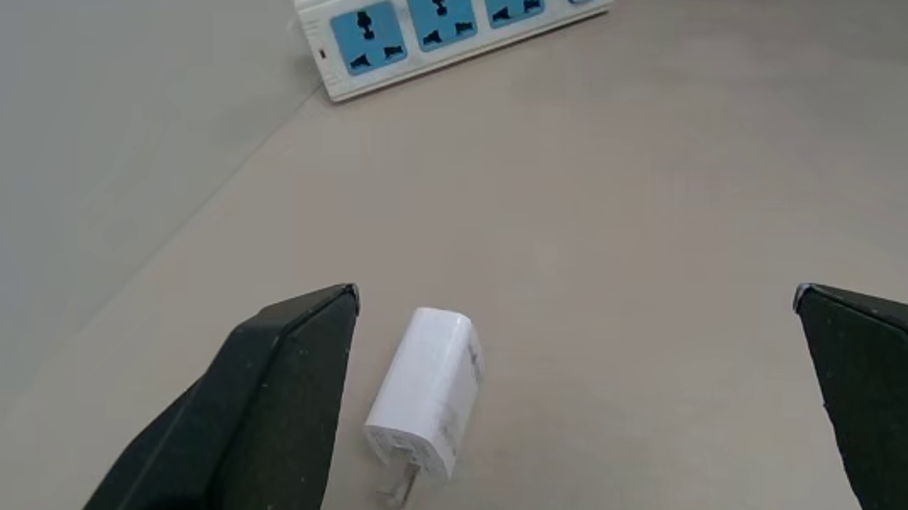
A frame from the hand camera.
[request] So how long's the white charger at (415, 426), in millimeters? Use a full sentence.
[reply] Lengthwise, the white charger at (415, 426) comes in at around 66 millimetres.
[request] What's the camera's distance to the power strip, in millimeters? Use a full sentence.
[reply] The power strip appears at a camera distance of 339 millimetres.
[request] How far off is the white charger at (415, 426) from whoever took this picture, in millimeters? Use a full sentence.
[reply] The white charger at (415, 426) sits 200 millimetres from the camera.
